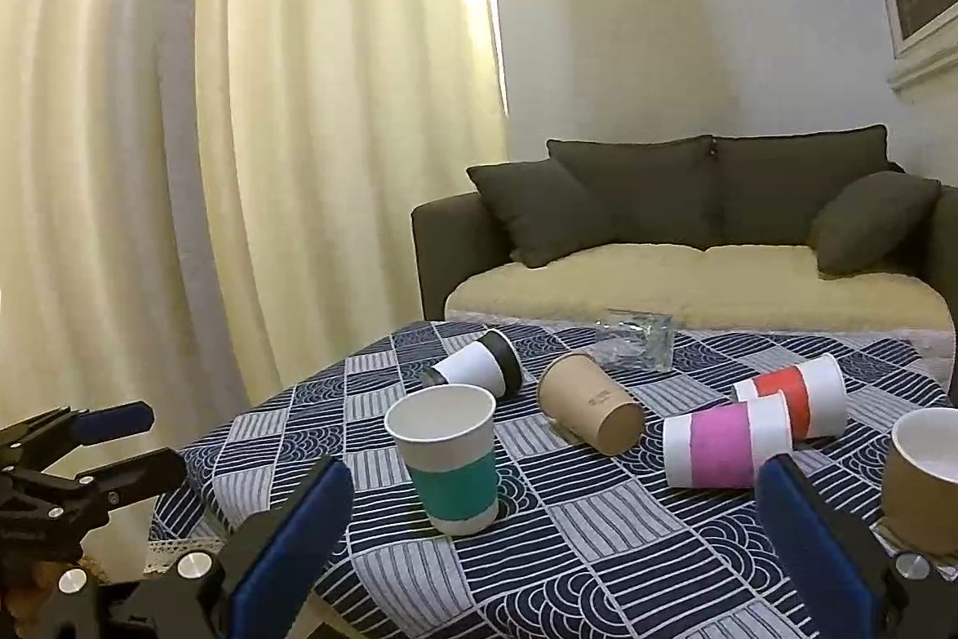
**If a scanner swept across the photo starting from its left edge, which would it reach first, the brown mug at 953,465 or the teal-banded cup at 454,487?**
the teal-banded cup

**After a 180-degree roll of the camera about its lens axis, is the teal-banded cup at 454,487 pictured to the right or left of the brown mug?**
right

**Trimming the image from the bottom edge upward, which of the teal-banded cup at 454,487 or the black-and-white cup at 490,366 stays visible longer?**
the black-and-white cup

